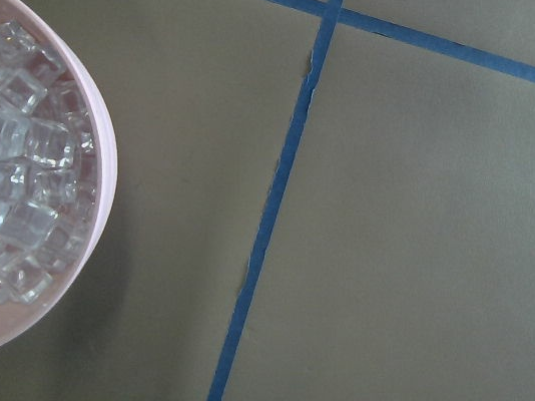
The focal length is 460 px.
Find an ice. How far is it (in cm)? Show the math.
Pixel: (50, 140)
Endpoints: (47, 166), (55, 122)
Size in the image = √((55 - 47)² + (166 - 122)²) = 45 px
Physical size ≈ 2.5 cm
Depth = focal length · physical size / size in the image = 460 · 2.5 / 45 = 25.6 cm
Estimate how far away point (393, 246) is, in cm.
32.3
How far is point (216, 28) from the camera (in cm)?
31.4
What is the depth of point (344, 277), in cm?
32.4
